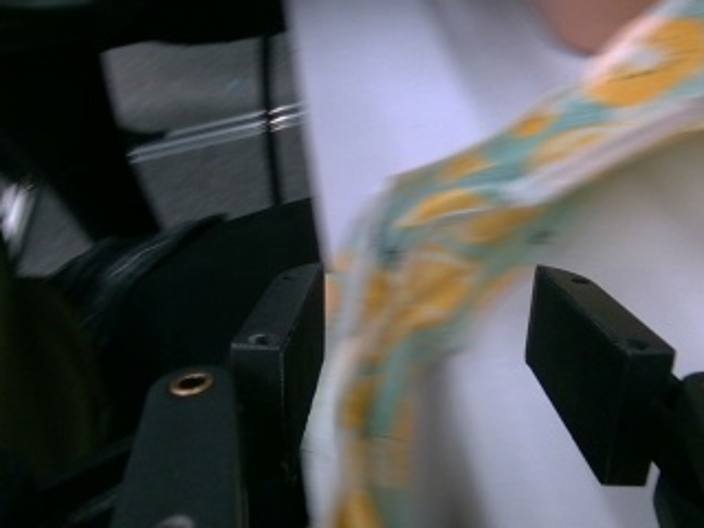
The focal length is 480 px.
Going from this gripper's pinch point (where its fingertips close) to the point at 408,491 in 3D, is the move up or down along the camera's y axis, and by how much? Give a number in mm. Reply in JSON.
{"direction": "down", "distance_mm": 59}

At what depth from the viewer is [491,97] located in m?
0.215

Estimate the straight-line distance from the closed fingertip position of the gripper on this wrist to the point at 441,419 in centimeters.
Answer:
5.3

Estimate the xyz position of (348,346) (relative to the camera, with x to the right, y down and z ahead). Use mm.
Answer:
(-1, 26, 154)

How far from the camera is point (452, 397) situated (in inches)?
5.77

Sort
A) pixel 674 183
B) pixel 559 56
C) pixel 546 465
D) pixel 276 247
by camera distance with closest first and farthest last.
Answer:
pixel 546 465 < pixel 674 183 < pixel 559 56 < pixel 276 247

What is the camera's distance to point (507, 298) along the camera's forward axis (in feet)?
0.527

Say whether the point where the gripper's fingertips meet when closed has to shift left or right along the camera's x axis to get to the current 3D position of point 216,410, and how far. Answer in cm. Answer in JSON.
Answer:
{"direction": "left", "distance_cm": 3.3}

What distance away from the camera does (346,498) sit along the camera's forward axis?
5.27 inches

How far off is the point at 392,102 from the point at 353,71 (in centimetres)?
3.4

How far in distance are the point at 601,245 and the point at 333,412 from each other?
0.356 feet

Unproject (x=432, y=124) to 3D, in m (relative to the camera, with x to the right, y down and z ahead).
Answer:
(0.036, -0.063, 0.212)

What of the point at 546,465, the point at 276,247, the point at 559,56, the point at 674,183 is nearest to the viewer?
the point at 546,465

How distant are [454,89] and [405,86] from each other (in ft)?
0.077

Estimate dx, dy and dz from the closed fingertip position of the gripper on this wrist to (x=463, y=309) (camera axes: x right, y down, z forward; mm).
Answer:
(22, 9, 49)

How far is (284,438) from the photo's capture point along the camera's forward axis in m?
0.071

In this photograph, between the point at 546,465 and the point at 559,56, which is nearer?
the point at 546,465

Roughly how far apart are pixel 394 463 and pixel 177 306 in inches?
7.43

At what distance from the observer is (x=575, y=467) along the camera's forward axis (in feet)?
0.423

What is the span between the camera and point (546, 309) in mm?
93

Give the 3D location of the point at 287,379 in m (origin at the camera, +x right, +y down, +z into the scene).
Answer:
(-0.009, 0.017, 0.071)

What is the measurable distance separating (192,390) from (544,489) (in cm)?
10.7

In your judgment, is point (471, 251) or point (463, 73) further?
point (463, 73)

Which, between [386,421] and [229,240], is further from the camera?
[229,240]

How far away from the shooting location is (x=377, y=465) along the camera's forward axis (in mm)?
139

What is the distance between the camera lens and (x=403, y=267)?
161mm

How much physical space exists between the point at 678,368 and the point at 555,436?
43 mm
